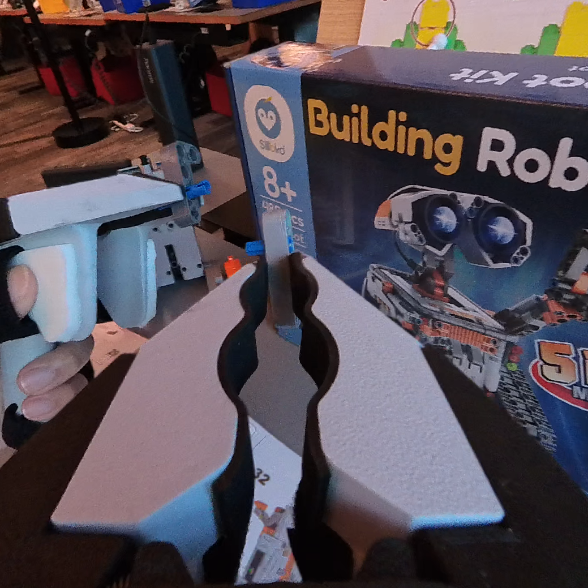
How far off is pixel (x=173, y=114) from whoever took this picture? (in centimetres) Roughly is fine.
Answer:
Around 66 centimetres.
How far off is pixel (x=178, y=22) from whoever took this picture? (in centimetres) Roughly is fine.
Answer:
Around 239 centimetres.
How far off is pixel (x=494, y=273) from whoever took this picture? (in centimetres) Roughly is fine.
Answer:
Around 21 centimetres.
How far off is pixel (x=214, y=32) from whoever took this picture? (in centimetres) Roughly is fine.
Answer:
Around 221 centimetres.
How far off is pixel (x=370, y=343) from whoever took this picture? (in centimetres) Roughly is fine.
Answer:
Around 10 centimetres.
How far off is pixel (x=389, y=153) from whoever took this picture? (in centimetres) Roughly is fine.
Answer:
Around 22 centimetres.
